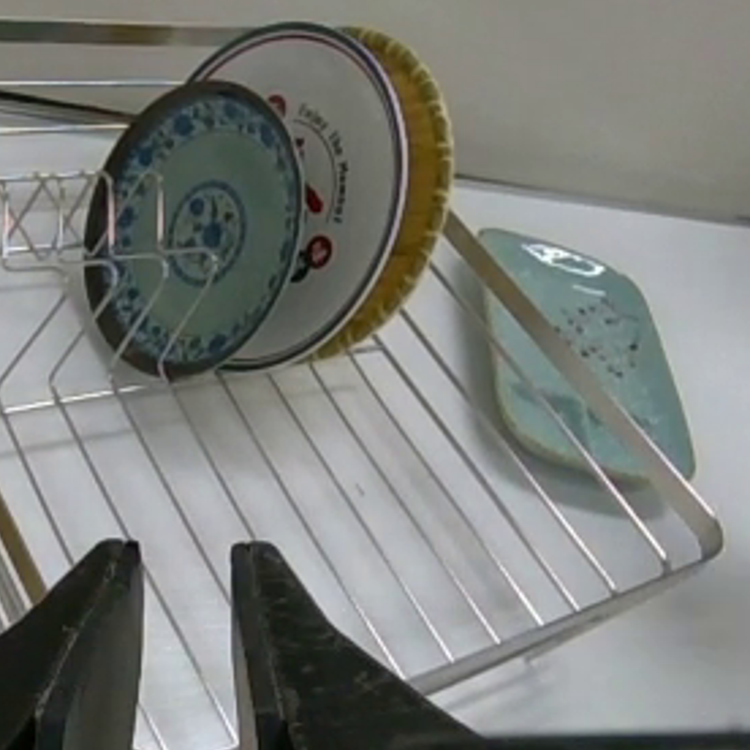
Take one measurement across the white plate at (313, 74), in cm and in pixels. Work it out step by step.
Actual size ≈ 16.0 cm
Opposite edges: (291, 26), (323, 337)
Size in pixels = √((323 - 291)² + (337 - 26)²) = 313 px
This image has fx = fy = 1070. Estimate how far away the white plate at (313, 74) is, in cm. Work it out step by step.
Distance from the camera = focal length · actual size / size in pixels = 1070 · 16.0 / 313 = 54.7 cm
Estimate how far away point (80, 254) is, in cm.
62.8
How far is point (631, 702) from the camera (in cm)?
53.8
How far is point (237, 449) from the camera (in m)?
0.565
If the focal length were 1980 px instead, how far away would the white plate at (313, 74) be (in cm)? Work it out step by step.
Distance from the camera = focal length · actual size / size in pixels = 1980 · 16.0 / 313 = 101.2 cm
